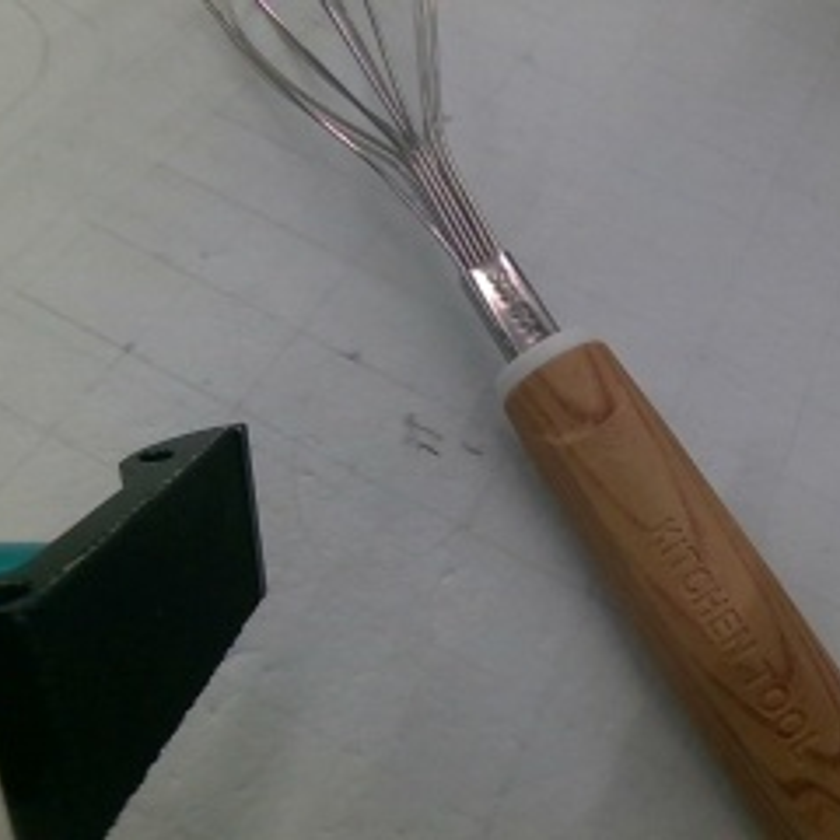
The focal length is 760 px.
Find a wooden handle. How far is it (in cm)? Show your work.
Position in the image: (810, 761)
Edge pixels: (658, 654), (775, 577)
Size in pixels = √((775 - 658)² + (654 - 577)²) = 140 px
Real size ≈ 2.2 cm
Distance = focal length × real size / size in pixels = 760 × 2.2 / 140 = 11.9 cm
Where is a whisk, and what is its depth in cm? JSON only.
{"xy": [764, 691], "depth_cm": 11.3}
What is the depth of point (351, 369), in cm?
14.6
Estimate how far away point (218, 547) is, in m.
0.081
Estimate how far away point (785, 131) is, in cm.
20.6
